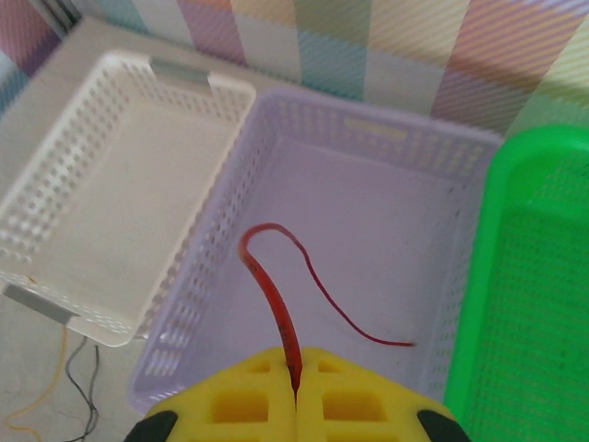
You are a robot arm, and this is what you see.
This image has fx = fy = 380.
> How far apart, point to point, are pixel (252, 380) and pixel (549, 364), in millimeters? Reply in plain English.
About 389 millimetres, straight-line.
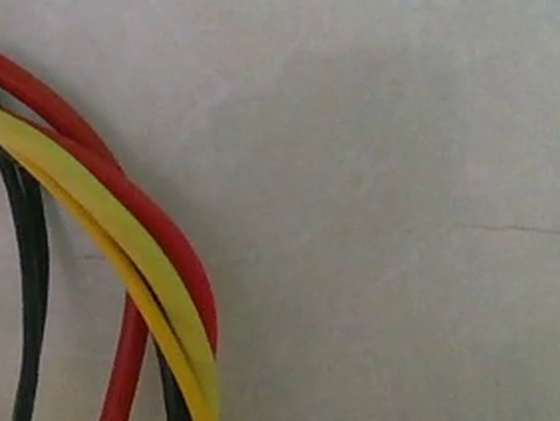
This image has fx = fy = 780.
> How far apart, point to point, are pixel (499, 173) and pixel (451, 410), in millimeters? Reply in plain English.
About 28 millimetres, straight-line.
